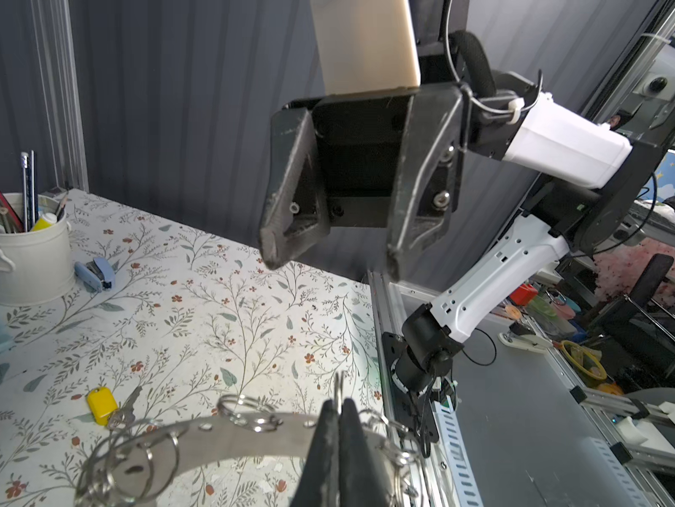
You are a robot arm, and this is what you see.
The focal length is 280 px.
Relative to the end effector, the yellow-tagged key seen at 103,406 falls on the left.
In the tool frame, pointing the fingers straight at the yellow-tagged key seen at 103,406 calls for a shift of 10.7 inches left and 8.4 inches down.
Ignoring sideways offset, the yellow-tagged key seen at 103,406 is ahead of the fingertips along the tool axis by 6.5 inches.
